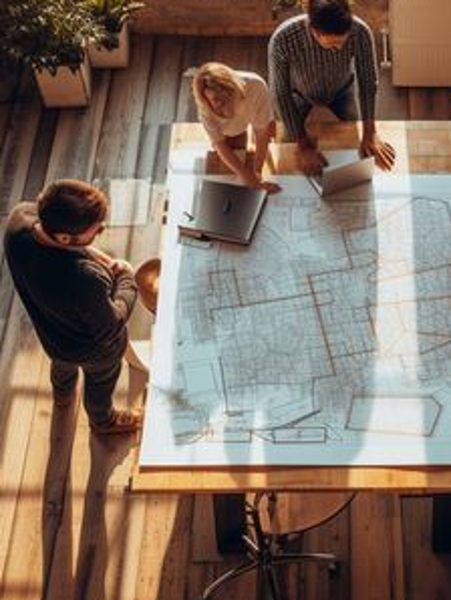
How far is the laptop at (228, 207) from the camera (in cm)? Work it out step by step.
Opposite edges: (182, 202), (259, 221)
Real span ~ 31.2 cm
Span in pixels = sqrt((259 - 182)**2 + (221 - 202)**2) = 79 px
Focal length ~ 1120 px
Distance = focal length * real span / span in pixels = 1120 * 31.2 / 79 = 442.3 cm
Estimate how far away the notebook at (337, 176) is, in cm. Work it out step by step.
Opposite edges: (309, 181), (371, 160)
Real span ~ 26.4 cm
Span in pixels = sqrt((371 - 309)**2 + (181 - 160)**2) = 65 px
Distance = focal length * real span / span in pixels = 1120 * 26.4 / 65 = 454.9 cm
